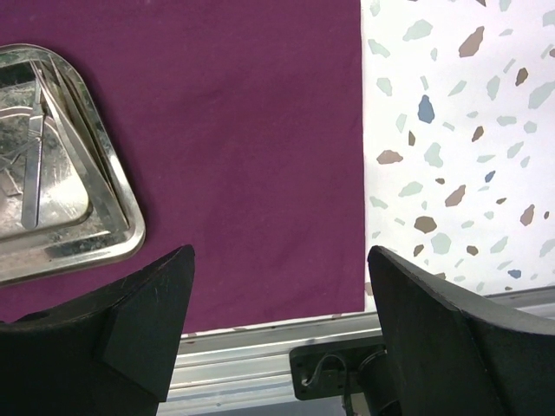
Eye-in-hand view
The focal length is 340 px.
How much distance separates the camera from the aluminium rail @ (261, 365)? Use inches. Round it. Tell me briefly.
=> Roughly 14in from the viewpoint.
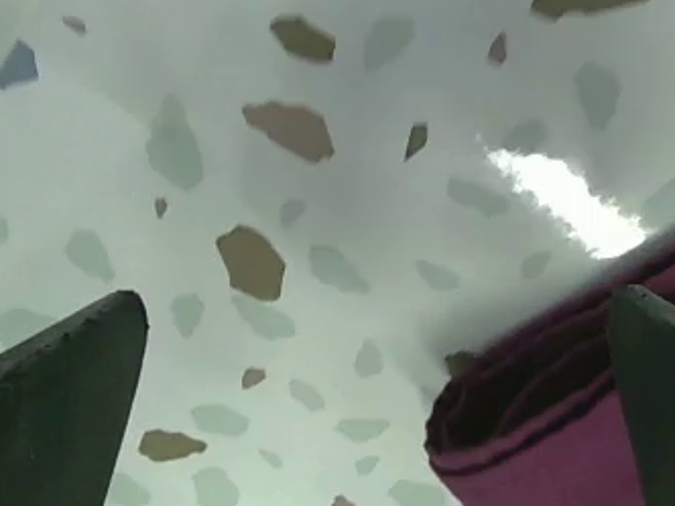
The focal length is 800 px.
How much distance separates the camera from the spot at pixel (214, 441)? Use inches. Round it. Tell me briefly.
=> Roughly 9in from the viewpoint.
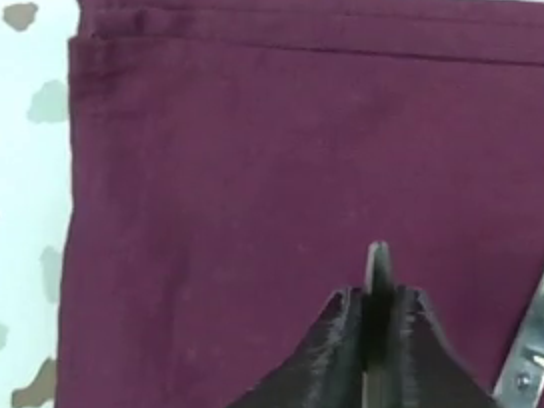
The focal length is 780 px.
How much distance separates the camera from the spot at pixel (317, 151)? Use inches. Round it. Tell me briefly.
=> Roughly 8in from the viewpoint.
